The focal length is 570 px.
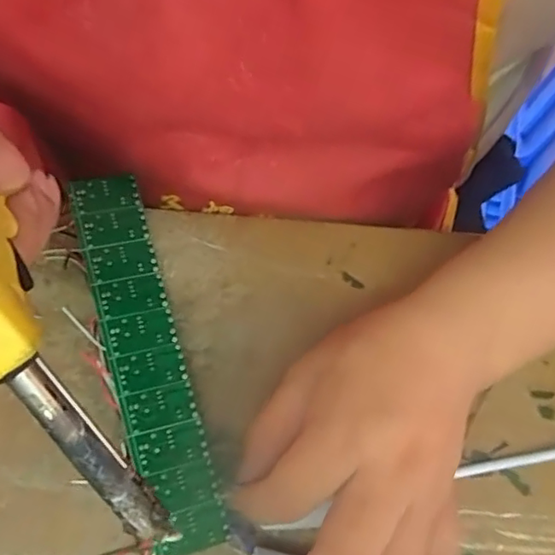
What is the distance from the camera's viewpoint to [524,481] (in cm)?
30.0

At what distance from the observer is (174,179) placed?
31.7cm

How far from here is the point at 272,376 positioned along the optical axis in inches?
12.09

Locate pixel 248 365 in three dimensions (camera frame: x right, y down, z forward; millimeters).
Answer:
(-17, 50, 307)

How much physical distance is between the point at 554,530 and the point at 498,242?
14.9 cm

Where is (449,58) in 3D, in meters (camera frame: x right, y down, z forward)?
(0.074, -0.094, 0.267)

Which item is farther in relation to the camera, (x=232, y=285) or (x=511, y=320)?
(x=232, y=285)

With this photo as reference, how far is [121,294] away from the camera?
29.5 cm

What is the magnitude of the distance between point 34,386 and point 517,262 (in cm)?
22.8

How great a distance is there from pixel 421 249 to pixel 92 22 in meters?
0.20

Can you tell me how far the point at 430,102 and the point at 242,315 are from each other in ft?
0.47

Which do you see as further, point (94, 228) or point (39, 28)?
point (94, 228)

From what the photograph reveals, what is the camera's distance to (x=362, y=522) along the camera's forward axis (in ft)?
0.69

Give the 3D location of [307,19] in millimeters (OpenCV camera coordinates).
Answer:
(11, -100, 236)

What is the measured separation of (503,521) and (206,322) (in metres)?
0.19

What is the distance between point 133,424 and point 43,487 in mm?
61

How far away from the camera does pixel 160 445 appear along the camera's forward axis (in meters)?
0.27

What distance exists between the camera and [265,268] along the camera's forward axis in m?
0.32

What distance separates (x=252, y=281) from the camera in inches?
12.61

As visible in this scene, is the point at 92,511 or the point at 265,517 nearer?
the point at 265,517

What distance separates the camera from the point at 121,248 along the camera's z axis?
305mm

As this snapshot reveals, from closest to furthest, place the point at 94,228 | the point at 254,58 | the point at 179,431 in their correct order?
the point at 254,58 < the point at 179,431 < the point at 94,228

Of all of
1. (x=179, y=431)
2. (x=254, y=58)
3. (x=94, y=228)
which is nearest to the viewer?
(x=254, y=58)
